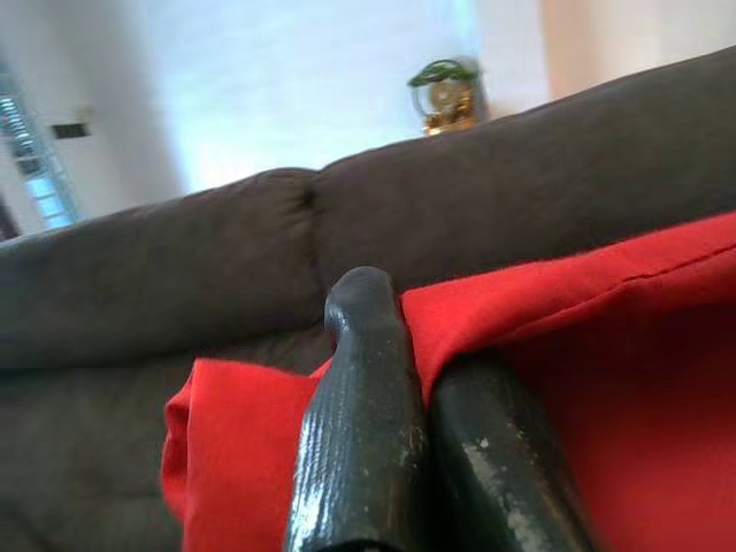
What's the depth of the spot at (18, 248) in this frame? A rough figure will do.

72cm.

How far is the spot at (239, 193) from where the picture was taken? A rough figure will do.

64cm.

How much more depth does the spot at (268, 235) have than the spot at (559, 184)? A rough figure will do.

10cm.

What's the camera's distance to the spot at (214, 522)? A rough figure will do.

8cm.

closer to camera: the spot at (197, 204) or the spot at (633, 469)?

The spot at (633, 469).

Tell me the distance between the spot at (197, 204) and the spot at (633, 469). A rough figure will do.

66cm.

